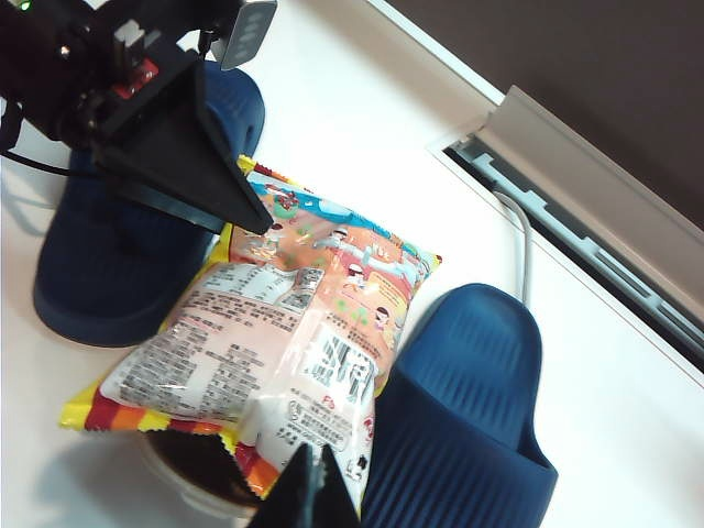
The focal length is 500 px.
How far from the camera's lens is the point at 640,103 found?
0.494m

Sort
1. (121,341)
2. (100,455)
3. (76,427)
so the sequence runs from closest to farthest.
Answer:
(76,427) < (100,455) < (121,341)

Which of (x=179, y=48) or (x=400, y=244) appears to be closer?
(x=179, y=48)

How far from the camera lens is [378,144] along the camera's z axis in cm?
50.1

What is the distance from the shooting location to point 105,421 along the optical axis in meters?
0.208

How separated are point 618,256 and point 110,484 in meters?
0.484

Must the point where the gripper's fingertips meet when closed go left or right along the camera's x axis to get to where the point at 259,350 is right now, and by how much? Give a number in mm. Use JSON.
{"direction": "left", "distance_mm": 35}

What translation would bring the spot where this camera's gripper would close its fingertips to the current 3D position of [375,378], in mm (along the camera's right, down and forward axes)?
(17, 19, 143)

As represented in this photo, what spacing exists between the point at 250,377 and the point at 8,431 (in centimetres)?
15.0

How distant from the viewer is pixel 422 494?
0.245 m

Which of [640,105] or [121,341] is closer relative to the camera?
[121,341]

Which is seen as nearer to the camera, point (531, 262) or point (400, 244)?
point (400, 244)

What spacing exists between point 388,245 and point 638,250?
0.362 m

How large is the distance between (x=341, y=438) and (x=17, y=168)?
308 mm

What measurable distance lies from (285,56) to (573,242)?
0.359 metres

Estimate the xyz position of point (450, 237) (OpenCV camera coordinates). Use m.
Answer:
(0.083, -0.023, 0.452)

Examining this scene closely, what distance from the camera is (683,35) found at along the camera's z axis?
0.443m

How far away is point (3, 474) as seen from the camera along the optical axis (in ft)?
0.817

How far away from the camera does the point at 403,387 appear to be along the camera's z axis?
28.0cm

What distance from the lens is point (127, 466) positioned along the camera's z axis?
0.268m

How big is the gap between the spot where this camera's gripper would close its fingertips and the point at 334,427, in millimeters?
125

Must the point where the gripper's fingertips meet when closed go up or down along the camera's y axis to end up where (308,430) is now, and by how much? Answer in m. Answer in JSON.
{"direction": "down", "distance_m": 0.034}

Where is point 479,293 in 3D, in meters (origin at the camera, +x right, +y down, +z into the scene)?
(0.090, 0.023, 0.375)

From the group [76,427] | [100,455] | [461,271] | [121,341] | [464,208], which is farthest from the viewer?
[464,208]

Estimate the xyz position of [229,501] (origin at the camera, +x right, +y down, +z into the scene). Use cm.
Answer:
(-5.9, 10.9, 23.0)

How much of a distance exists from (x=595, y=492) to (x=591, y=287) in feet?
0.624

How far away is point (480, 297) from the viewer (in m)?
0.373
